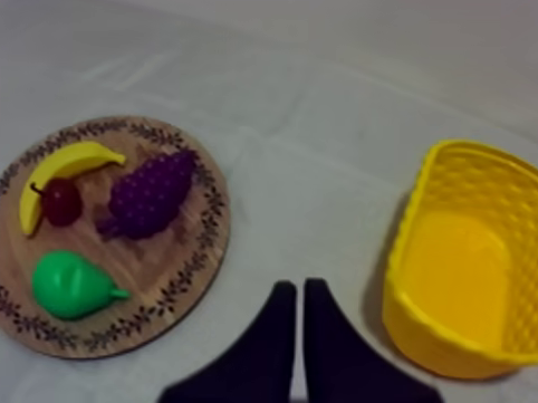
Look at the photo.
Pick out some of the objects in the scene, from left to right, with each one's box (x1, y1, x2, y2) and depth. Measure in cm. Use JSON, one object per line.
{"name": "yellow toy banana", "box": [19, 141, 126, 236], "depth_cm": 43.0}
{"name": "red toy cherry", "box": [30, 177, 83, 227], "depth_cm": 39.4}
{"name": "green toy pear", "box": [32, 250, 129, 319], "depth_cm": 32.6}
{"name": "purple toy grapes", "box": [97, 151, 196, 240], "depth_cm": 39.5}

